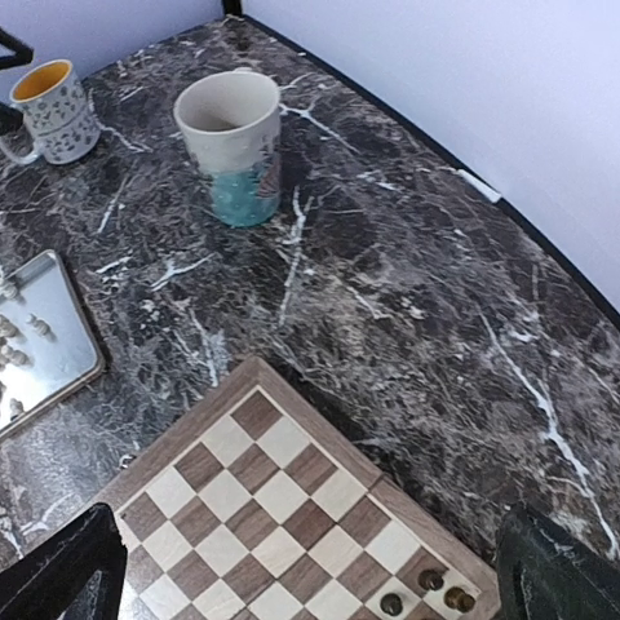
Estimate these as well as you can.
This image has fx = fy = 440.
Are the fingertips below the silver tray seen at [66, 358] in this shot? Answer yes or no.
Yes.
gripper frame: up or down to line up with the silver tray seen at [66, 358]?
Down.
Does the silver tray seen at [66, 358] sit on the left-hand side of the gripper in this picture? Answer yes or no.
Yes.
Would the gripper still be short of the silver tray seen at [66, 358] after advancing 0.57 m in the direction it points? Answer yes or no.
No.
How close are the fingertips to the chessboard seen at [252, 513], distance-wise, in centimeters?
Approximately 23.6 cm.
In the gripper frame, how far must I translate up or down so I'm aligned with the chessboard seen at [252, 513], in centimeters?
Down by 17.9 cm.
